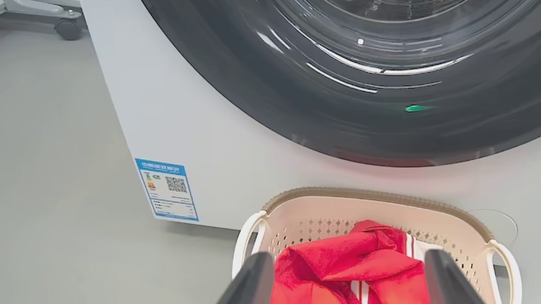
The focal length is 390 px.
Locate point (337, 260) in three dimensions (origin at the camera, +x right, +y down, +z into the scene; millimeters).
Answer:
(76, 123, 420)

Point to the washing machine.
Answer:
(215,155)

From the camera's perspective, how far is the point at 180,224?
0.576 metres

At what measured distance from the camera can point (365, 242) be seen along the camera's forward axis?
430mm

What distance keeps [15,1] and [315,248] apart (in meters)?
1.091

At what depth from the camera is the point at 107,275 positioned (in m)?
0.500

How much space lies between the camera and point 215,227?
22.67 inches

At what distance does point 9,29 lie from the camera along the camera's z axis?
104.1cm

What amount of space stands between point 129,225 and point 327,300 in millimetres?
311

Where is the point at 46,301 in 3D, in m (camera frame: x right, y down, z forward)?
(-0.257, 0.173, 0.465)

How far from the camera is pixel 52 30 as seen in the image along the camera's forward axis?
1.053 metres

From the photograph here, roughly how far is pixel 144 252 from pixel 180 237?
0.051 metres

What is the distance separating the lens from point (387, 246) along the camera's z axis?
428 millimetres

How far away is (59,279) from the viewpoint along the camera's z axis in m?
0.489
